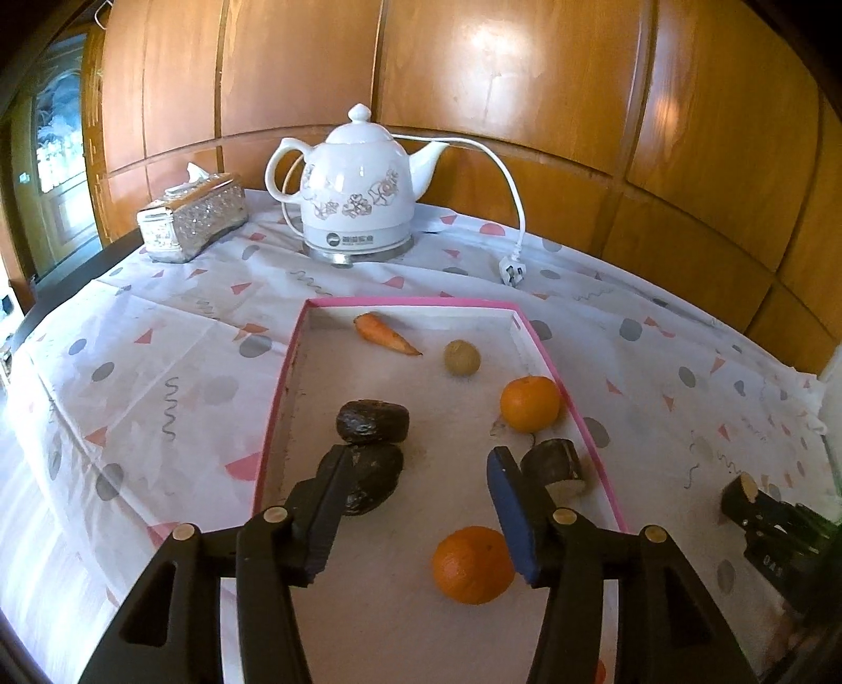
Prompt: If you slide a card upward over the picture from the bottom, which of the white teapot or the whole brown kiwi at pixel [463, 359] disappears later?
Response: the white teapot

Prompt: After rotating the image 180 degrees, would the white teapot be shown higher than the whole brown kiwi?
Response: no

